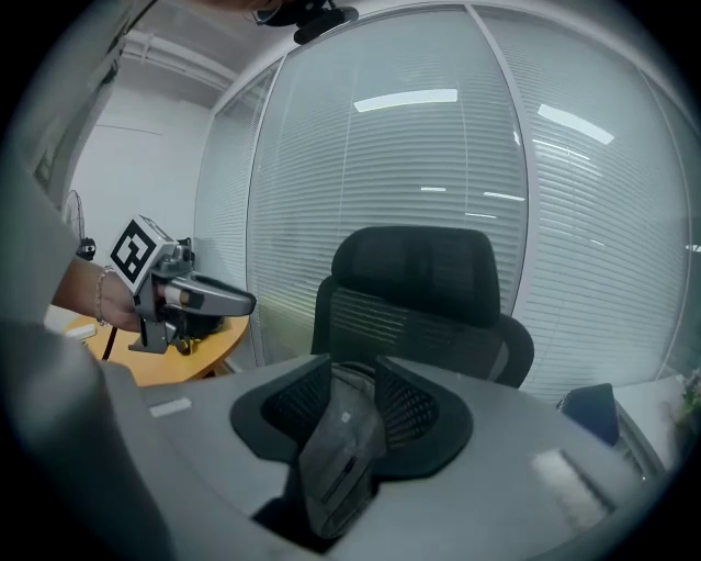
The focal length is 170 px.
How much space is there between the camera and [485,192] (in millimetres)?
322

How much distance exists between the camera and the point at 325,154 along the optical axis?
513mm

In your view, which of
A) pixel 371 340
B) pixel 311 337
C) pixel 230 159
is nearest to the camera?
pixel 371 340

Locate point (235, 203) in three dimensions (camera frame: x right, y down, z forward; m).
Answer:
(-0.665, -0.440, 0.790)

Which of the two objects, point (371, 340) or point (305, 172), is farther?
point (305, 172)

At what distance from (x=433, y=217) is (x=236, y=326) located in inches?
31.09

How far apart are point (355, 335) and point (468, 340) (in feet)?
0.937

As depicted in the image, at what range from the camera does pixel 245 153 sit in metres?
0.717

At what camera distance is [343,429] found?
292mm

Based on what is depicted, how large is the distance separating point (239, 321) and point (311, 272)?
0.386 metres

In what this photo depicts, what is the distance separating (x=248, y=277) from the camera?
79.1 centimetres

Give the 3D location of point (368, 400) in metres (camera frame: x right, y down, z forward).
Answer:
(0.036, 0.247, 0.299)

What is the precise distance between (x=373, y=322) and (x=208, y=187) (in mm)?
1582

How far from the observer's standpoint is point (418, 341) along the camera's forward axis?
36.7 centimetres

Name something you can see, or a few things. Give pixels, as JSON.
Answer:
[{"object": "bag", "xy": [341, 450]}]

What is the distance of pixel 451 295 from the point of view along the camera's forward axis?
272 mm

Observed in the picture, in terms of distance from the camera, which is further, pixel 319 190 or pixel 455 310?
pixel 319 190

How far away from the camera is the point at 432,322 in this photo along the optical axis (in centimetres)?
34.4
